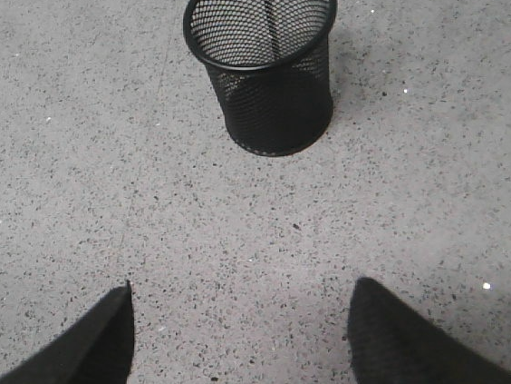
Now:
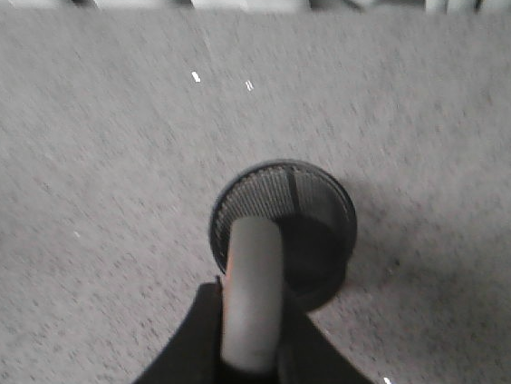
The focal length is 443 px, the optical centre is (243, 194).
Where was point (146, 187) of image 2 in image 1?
[117, 68]
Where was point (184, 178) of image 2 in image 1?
[157, 55]
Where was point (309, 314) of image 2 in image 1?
[299, 153]
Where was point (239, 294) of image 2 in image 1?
moved
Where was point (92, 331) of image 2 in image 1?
[68, 203]
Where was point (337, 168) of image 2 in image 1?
hidden
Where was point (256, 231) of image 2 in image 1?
moved
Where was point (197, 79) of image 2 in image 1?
out of view
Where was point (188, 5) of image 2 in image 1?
out of view
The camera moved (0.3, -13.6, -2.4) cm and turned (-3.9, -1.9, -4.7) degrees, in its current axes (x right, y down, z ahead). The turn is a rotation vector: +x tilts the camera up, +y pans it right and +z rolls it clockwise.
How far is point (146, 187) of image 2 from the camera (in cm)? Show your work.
In image 1: (117, 68)
Lens distortion: small
Without the rotation = (117, 68) rotated by (3.9, 1.9, 4.7) degrees = (142, 26)
Shift in y = 26 - 187 = -161 px
Pixels from centre = 26 - 194 = -168 px
Depth = (focal length × move down - pixels from centre × move ahead) / shift = (443 × (-13.6) - (-168) × (-2.4)) / (-161) = (-6024.8 - 403.2) / (-161) = -6428 / (-161) = 39.9 cm
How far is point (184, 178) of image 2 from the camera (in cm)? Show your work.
In image 1: (157, 55)
Lens distortion: small
Without the rotation = (157, 55) rotated by (3.9, 1.9, 4.7) degrees = (183, 16)
Shift in y = 16 - 178 = -162 px
Pixels from centre = 16 - 194 = -178 px
Depth = (focal length × move down - pixels from centre × move ahead) / shift = (443 × (-13.6) - (-178) × (-2.4)) / (-162) = (-6024.8 - 427.2) / (-162) = -6452 / (-162) = 39.8 cm
